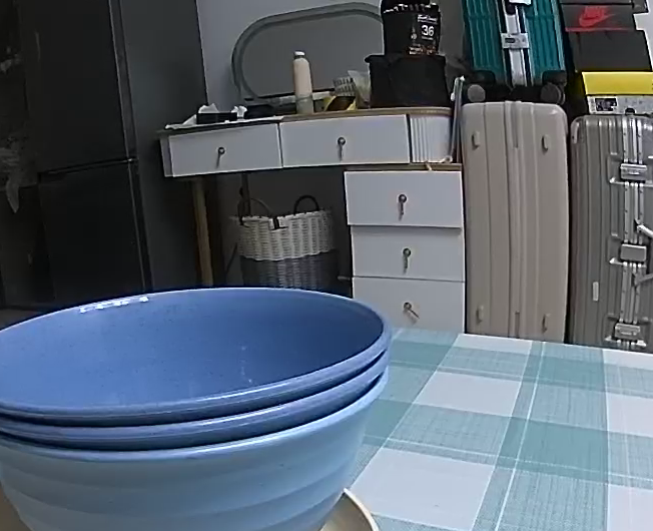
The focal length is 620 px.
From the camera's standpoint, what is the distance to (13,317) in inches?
95.03

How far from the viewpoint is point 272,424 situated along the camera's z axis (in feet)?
0.526

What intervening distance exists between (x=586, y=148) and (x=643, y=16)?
0.738 meters

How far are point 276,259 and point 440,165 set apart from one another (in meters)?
0.589

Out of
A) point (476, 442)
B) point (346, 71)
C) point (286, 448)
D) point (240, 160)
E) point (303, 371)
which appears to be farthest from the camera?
point (346, 71)

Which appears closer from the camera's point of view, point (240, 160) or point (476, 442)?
point (476, 442)

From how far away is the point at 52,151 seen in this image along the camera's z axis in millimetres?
2111

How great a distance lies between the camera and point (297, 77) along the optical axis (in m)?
1.803

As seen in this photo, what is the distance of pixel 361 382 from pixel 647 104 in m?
1.711

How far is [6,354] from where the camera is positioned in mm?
232

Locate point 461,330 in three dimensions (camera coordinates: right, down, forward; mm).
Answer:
(396, 176, 1760)

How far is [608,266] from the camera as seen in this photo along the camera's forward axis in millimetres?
1529

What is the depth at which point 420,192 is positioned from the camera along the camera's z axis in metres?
1.715

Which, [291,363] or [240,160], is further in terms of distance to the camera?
[240,160]

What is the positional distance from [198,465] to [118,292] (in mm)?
2094

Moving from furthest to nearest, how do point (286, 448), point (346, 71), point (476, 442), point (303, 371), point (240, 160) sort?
1. point (346, 71)
2. point (240, 160)
3. point (476, 442)
4. point (303, 371)
5. point (286, 448)

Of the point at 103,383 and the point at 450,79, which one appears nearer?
the point at 103,383

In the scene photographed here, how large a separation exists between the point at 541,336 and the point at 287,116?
96.1 centimetres

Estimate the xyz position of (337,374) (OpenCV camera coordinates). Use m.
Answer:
(0.003, 0.031, 0.173)

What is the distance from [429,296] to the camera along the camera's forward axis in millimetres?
1773

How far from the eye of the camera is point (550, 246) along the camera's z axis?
1.600 meters

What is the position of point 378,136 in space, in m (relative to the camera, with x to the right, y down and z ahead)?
(0.156, -0.370, 1.737)

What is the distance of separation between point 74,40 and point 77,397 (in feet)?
6.763
